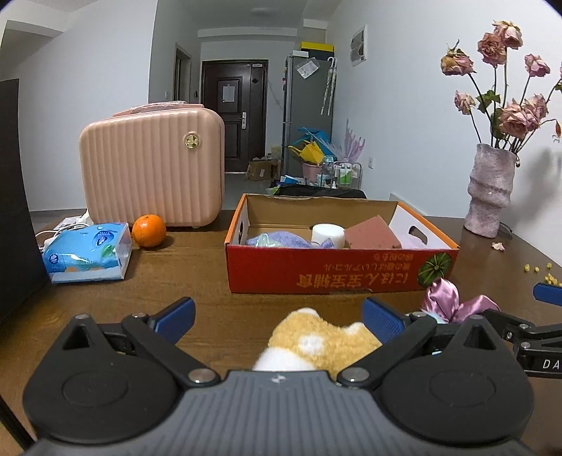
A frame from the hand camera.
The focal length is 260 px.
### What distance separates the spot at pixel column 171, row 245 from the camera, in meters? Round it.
Maybe 0.45 m.

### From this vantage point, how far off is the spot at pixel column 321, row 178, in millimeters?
It's 2469 mm away.

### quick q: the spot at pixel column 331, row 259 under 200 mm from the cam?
nope

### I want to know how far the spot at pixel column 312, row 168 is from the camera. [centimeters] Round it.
Maybe 265 cm.

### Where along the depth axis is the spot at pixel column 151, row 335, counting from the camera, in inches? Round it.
Roughly 3 in.

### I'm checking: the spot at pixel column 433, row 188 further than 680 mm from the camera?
yep

